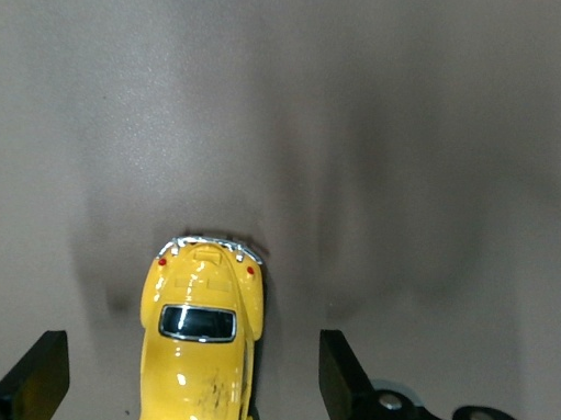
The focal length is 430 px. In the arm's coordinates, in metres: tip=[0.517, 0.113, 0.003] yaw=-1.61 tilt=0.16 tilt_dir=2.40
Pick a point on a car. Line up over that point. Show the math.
Car: at (200, 343)
Going straight down, the gripper lands at: (195, 338)
Offset right in the image ≈ 0.006 m
Offset up in the image ≈ 0.011 m
Image right, in the arm's axes = (cos(yaw), sin(yaw)) = (cos(-1.61), sin(-1.61)) = (-0.039, -0.999)
Image up, in the arm's axes = (-sin(yaw), cos(yaw)) = (0.999, -0.039)
Move = offset right * image right + offset up * image up = 0.006 * (-0.039, -0.999) + 0.011 * (0.999, -0.039) = (0.011, -0.006) m
Target = tip + move = (0.517, 0.113) + (0.011, -0.006) = (0.528, 0.107) m
Distance to move = sqrt(0.011^2 + (-0.006)^2) = 0.013 m
Already lined up (within 0.02 m)? 0.013 < 0.02, so yes
